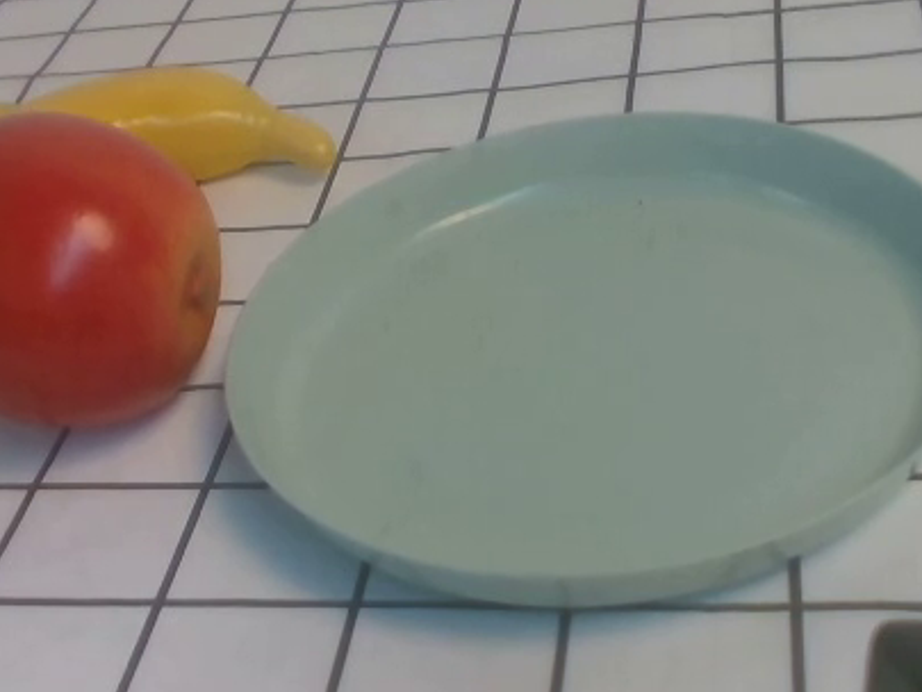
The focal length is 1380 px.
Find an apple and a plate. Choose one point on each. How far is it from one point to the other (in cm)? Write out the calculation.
Apple: pixel (58, 246), depth ≈ 32.8 cm
Plate: pixel (615, 360), depth ≈ 36.4 cm
Gap across the image ≈ 13.9 cm
Depth gap = 36.4 - 32.8 = 3.6 cm
Distance = √(gap across the image² + depth gap²) = √(13.9² + 3.6²) = 14.4 cm
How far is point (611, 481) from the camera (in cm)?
33.1
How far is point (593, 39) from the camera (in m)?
0.516
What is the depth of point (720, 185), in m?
0.408
